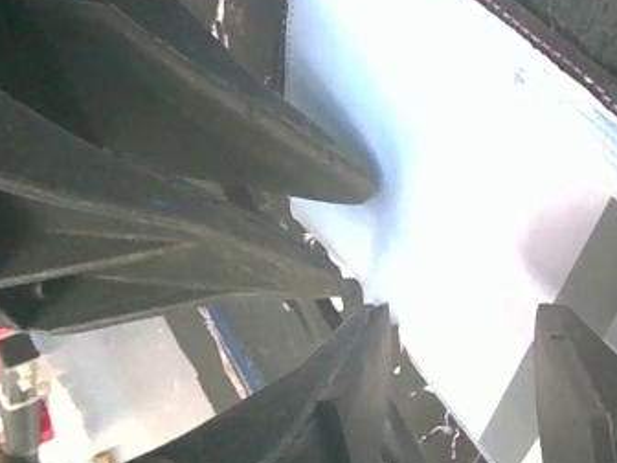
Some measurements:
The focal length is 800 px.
Point (x=471, y=120): less than 0.1 meters from camera? Return a boolean.
=> False
If you measured from the camera, would point (x=19, y=219) or point (x=583, y=361) be closer?
=> point (x=583, y=361)
Please estimate how far point (x=562, y=32) lies from point (x=471, y=120). Use m. Leave out the unit.
=> 0.029
Could you estimate how far point (x=333, y=416) is from the camera (m)? Leave out the unit.
=> 0.099
Can you tell how far point (x=408, y=421) is from the camera (m)? Leave out the unit.
=> 0.248
depth from camera for point (x=562, y=32)
Use m. Leave out the unit.
=> 0.149
Estimate depth: point (x=594, y=65). Use m. Leave out the unit.
=> 0.145
how far between point (x=408, y=421) and point (x=333, y=416)
Use m. Leave out the unit.
=> 0.157
